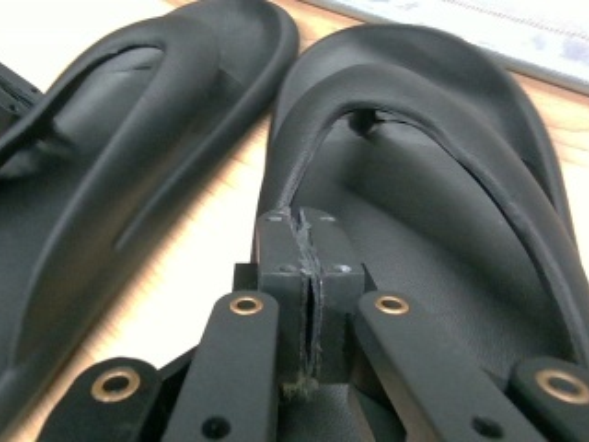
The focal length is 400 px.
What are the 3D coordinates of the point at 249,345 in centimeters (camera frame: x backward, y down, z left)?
(-6.2, 1.9, 0.7)

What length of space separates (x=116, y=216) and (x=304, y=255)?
0.350 ft

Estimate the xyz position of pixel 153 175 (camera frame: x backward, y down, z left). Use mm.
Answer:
(-170, -20, 62)

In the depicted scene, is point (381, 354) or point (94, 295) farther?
point (94, 295)

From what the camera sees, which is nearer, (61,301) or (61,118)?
(61,301)

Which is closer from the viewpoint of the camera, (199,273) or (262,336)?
(262,336)

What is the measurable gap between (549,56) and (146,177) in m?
0.196

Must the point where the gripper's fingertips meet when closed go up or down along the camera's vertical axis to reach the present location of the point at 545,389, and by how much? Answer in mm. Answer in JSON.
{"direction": "down", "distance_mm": 17}

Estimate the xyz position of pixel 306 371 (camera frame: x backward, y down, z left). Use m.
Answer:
(-0.085, 0.032, -0.002)

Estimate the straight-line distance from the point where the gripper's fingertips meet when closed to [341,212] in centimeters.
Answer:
6.9

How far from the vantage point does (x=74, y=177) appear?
0.187 metres

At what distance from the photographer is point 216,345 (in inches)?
2.43

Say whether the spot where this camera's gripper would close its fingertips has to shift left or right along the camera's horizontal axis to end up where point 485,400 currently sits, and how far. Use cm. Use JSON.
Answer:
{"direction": "right", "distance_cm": 2.5}

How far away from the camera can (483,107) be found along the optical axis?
0.592 ft

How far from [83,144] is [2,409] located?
122 millimetres

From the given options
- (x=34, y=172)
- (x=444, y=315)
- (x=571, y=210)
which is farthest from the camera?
(x=34, y=172)

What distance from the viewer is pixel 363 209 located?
0.580 feet

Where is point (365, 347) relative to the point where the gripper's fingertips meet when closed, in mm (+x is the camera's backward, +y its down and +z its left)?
(42, 16, -13)

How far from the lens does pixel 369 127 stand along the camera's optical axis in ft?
0.614

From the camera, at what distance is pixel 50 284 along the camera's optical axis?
0.491 feet

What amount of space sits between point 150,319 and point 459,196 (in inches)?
5.59

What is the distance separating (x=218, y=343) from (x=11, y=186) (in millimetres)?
186

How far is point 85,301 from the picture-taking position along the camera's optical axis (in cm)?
16.5

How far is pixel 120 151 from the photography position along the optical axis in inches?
5.98

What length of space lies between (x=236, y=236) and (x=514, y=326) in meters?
0.115

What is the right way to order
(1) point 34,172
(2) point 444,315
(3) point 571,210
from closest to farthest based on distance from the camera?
(2) point 444,315
(3) point 571,210
(1) point 34,172

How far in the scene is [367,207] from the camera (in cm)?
17.7
